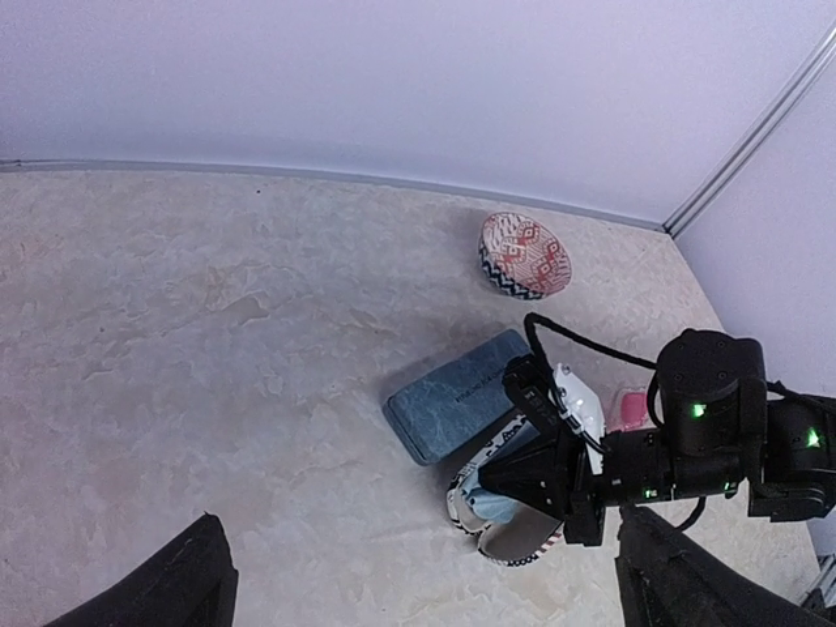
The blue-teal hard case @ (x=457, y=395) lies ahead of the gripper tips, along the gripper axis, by 10 inches.
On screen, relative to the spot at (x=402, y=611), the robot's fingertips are higher.
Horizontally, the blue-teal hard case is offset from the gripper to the right.
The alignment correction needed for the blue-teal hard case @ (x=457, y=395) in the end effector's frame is 1 inch right and 6 inches down.
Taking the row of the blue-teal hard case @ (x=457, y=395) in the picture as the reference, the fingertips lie below it.
